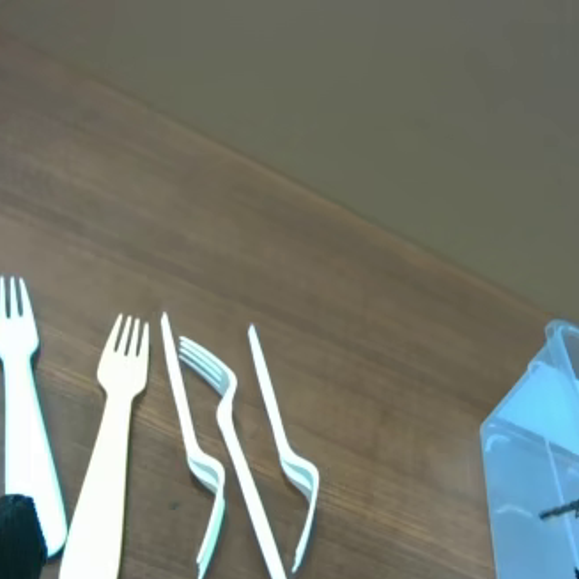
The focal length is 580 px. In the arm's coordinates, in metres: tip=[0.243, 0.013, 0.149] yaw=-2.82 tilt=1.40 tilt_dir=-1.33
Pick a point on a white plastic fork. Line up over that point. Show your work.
White plastic fork: at (197, 356)
Where the gripper would land: below the image
Offset right in the image ~ -0.004 m
Offset up in the image ~ 0.210 m
Image right, in the arm's axes = (cos(yaw), sin(yaw)) = (cos(-2.82), sin(-2.82)) = (-0.949, -0.316)
Image up, in the arm's axes = (-sin(yaw), cos(yaw)) = (0.316, -0.949)
Move = offset right * image right + offset up * image up = -0.004 * (-0.949, -0.316) + 0.210 * (0.316, -0.949) = (0.070, -0.198) m
Goal = tip + move = (0.243, 0.013) + (0.070, -0.198) = (0.313, -0.185) m
Distance to move = sqrt(0.070**2 + (-0.198)**2) = 0.210 m
Lined up already (within 0.02 m)? 0.210 >= 0.02, so no
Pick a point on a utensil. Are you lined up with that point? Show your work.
Utensil: at (91, 560)
Where the gripper would land: below the image
Offset right in the image ~ -0.025 m
Offset up in the image ~ 0.071 m
Image right, in the arm's axes = (cos(yaw), sin(yaw)) = (cos(-2.82), sin(-2.82)) = (-0.949, -0.316)
Image up, in the arm's axes = (-sin(yaw), cos(yaw)) = (0.316, -0.949)
Move = offset right * image right + offset up * image up = -0.025 * (-0.949, -0.316) + 0.071 * (0.316, -0.949) = (0.046, -0.059) m
Goal = tip + move = (0.243, 0.013) + (0.046, -0.059) = (0.289, -0.046) m
Distance to move = sqrt(0.046**2 + (-0.059)**2) = 0.075 m
Lined up (within 0.02 m)? 0.075 >= 0.02, so no
